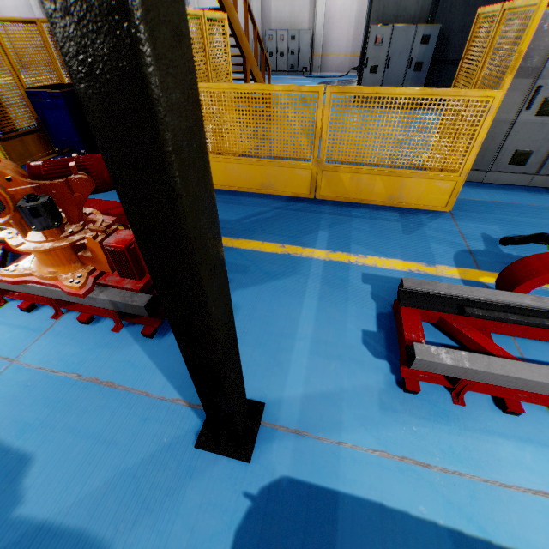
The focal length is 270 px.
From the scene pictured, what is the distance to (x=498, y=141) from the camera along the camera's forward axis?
440 cm

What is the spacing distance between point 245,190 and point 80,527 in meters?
4.21

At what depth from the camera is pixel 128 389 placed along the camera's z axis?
204 cm

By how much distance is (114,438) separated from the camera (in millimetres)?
1792

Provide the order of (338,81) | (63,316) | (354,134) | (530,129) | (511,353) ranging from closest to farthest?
(511,353)
(63,316)
(354,134)
(530,129)
(338,81)

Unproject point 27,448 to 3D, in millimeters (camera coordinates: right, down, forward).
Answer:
(-1580, 1109, 1753)

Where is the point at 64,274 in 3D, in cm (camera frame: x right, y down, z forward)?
(-174, 0, 228)

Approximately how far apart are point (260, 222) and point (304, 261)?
1.03m

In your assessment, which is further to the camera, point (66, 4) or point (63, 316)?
point (63, 316)

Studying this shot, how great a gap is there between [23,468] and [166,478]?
0.89 metres

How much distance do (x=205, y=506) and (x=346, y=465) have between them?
845 millimetres

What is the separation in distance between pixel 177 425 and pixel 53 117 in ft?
22.2

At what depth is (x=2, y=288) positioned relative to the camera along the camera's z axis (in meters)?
2.63

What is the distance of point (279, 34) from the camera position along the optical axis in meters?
16.8

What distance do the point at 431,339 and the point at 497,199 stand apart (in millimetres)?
3433

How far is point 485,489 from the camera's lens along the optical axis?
5.20ft

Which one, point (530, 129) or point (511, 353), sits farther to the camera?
point (530, 129)

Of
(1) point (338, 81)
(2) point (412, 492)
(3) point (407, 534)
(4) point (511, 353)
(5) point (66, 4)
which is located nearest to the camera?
(5) point (66, 4)

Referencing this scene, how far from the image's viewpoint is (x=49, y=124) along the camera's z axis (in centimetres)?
568

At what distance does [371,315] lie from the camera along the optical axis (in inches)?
101

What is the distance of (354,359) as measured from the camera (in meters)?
2.22

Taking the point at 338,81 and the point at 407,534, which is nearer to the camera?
the point at 407,534

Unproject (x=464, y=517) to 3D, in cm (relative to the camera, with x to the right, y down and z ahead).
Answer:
(103, 132, 149)
